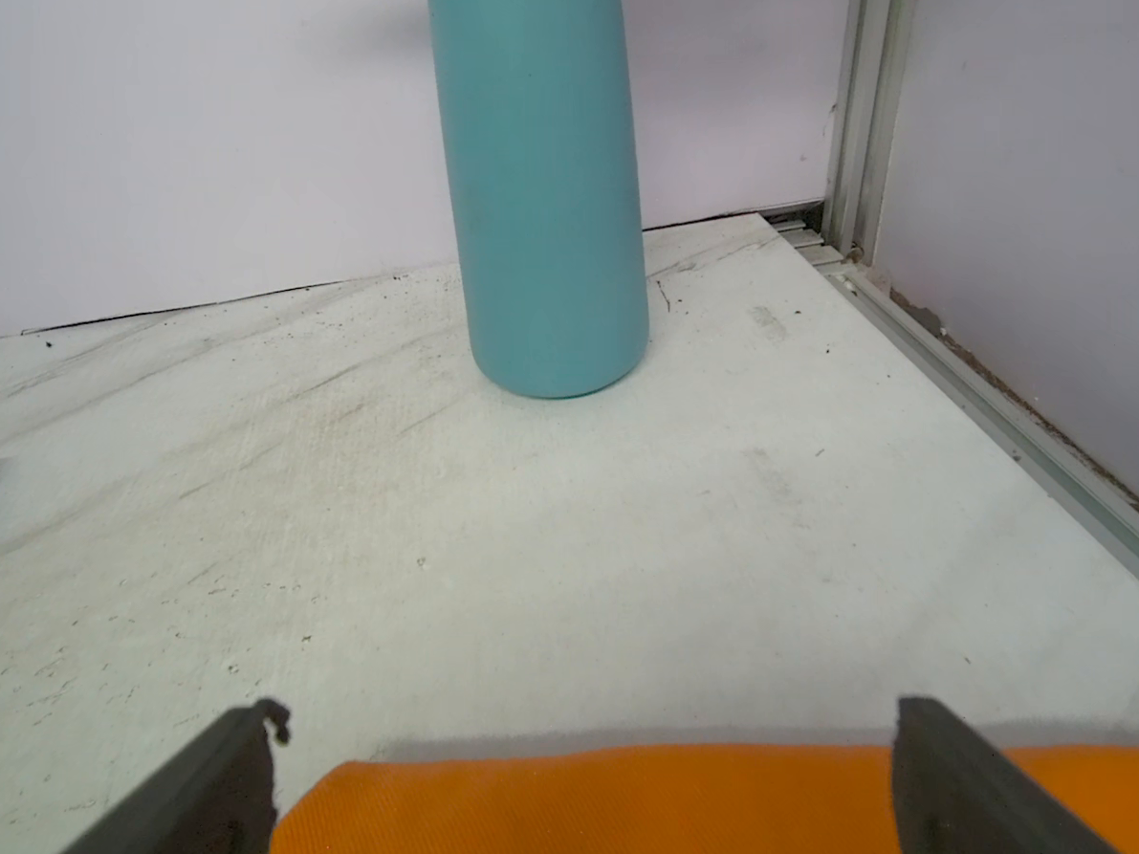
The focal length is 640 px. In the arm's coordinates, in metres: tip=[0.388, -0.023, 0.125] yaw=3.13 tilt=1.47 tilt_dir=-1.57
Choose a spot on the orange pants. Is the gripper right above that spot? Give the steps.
Orange pants: at (611, 842)
Spot straight below the gripper: below the image
Gap right in the image ~ 0.002 m
Gap up in the image ~ 0.022 m
Image right, in the arm's axes = (cos(yaw), sin(yaw)) = (cos(3.13), sin(3.13)) = (-1.000, 0.012)
Image up, in the arm's axes = (-sin(yaw), cos(yaw)) = (-0.012, -1.000)
Move = gap right * image right + gap up * image up = 0.002 * (-1.000, 0.012) + 0.022 * (-0.012, -1.000) = (-0.002, -0.022) m
New position = tip + move = (0.388, -0.023) + (-0.002, -0.022) = (0.386, -0.045) m
Length of the move = sqrt((-0.002)**2 + (-0.022)**2) = 0.022 m
Lined up (within 0.02 m)? 0.022 >= 0.02, so no
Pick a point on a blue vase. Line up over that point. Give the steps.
Blue vase: at (531, 126)
Spot straight below the gripper: below the image
Gap right in the image ~ -0.021 m
Gap up in the image ~ 0.239 m
Image right, in the arm's axes = (cos(yaw), sin(yaw)) = (cos(3.13), sin(3.13)) = (-1.000, 0.012)
Image up, in the arm's axes = (-sin(yaw), cos(yaw)) = (-0.012, -1.000)
Move = gap right * image right + gap up * image up = -0.021 * (-1.000, 0.012) + 0.239 * (-0.012, -1.000) = (0.018, -0.239) m
New position = tip + move = (0.388, -0.023) + (0.018, -0.239) = (0.406, -0.262) m
Length of the move = sqrt(0.018**2 + (-0.239)**2) = 0.240 m
Lined up before moving (within 0.02 m)? 0.240 >= 0.02, so no
